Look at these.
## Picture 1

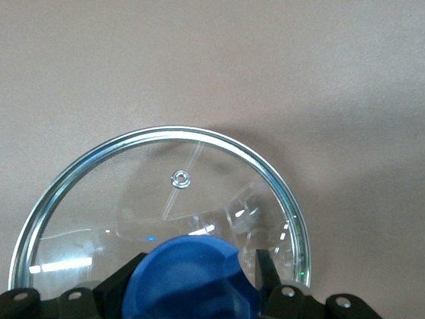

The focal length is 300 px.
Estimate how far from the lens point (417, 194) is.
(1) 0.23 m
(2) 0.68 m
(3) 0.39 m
(1)
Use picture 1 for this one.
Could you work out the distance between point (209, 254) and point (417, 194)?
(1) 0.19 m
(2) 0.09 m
(1)
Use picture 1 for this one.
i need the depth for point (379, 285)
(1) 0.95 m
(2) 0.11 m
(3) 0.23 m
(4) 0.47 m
(3)
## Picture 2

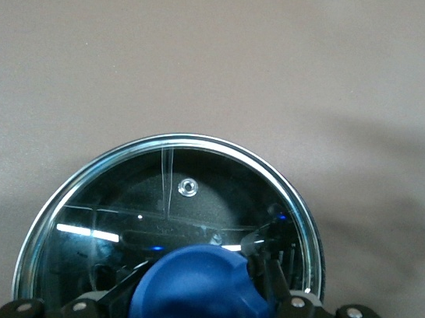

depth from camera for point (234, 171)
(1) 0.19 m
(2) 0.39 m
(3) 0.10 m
(1)
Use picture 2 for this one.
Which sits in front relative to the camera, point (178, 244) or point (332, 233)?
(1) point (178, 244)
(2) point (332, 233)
(1)
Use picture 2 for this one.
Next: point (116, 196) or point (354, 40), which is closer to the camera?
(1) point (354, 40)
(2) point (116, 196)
(2)
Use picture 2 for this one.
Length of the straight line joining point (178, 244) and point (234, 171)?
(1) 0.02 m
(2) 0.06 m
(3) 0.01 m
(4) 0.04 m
(2)
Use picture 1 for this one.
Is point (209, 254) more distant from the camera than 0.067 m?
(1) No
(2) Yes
(2)
